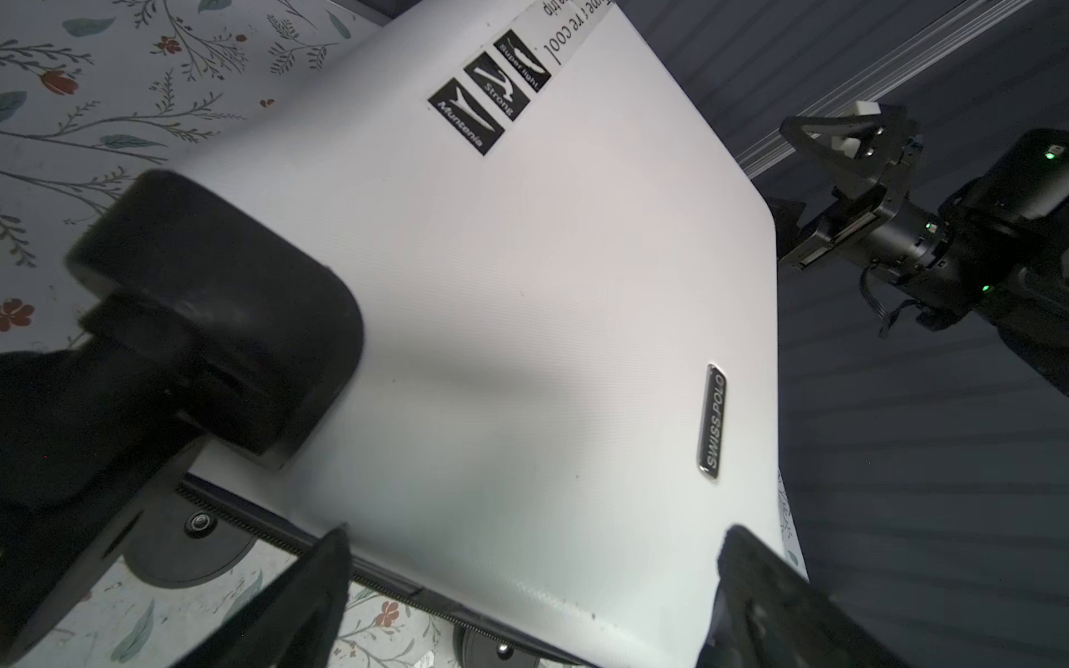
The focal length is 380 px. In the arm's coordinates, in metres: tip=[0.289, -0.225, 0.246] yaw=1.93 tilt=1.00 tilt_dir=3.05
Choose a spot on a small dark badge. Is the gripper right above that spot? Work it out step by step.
Small dark badge: pixel (710, 437)
Where the gripper would land: (487, 543)
Gap right in the image ≈ 0.118 m
Gap up in the image ≈ 0.037 m
Image right, in the arm's axes = (cos(yaw), sin(yaw)) = (cos(1.93), sin(1.93)) = (-0.352, 0.936)
Image up, in the arm's axes = (-sin(yaw), cos(yaw)) = (-0.936, -0.352)
Move = gap right * image right + gap up * image up = 0.118 * (-0.352, 0.936) + 0.037 * (-0.936, -0.352) = (-0.076, 0.097) m
Target = tip + move = (0.289, -0.225) + (-0.076, 0.097) = (0.213, -0.128) m
Distance to move = sqrt((-0.076)^2 + 0.097^2) = 0.123 m
Lined up (within 0.02 m)? 0.123 >= 0.02, so no
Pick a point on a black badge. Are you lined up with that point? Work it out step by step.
Black badge: pixel (454, 103)
Where the gripper would land: (487, 543)
Gap right in the image ≈ -0.025 m
Gap up in the image ≈ 0.149 m
Image right, in the arm's axes = (cos(yaw), sin(yaw)) = (cos(1.93), sin(1.93)) = (-0.352, 0.936)
Image up, in the arm's axes = (-sin(yaw), cos(yaw)) = (-0.936, -0.352)
Move = gap right * image right + gap up * image up = -0.025 * (-0.352, 0.936) + 0.149 * (-0.936, -0.352) = (-0.131, -0.076) m
Target = tip + move = (0.289, -0.225) + (-0.131, -0.076) = (0.158, -0.301) m
Distance to move = sqrt((-0.131)^2 + (-0.076)^2) = 0.151 m
Lined up (within 0.02 m)? 0.151 >= 0.02, so no
